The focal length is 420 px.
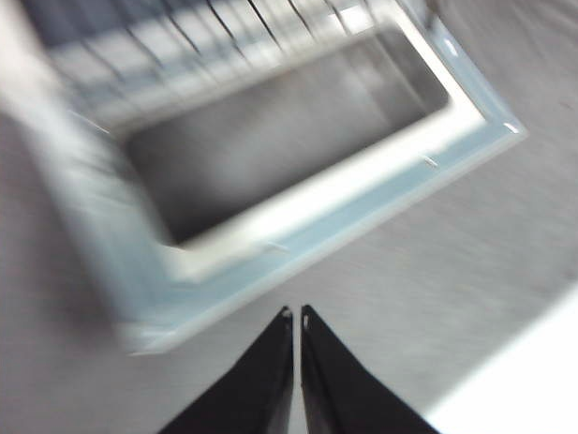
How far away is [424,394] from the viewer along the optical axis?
28.1 cm

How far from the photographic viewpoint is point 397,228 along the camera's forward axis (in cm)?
31.3

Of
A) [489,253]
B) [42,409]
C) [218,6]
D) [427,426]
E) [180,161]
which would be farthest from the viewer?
[489,253]

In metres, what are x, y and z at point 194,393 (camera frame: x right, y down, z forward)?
(-0.056, 0.104, 0.252)

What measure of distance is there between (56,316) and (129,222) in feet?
0.244

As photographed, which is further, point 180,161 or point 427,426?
point 180,161

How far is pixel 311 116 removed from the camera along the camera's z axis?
1.064 feet

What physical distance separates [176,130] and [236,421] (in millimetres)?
259

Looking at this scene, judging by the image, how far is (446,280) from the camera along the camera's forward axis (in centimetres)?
30.8

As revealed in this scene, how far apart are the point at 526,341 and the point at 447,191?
12.3 cm

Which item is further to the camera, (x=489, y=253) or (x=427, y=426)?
(x=489, y=253)

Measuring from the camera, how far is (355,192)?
0.878 feet

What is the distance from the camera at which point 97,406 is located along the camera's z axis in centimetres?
23.9

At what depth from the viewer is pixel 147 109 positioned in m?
0.302

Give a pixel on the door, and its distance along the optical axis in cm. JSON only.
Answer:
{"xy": [300, 244], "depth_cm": 24.7}

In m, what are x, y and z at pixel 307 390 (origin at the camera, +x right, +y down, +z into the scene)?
(0.004, 0.040, 0.097)

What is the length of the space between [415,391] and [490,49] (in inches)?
12.03

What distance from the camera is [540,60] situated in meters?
0.396
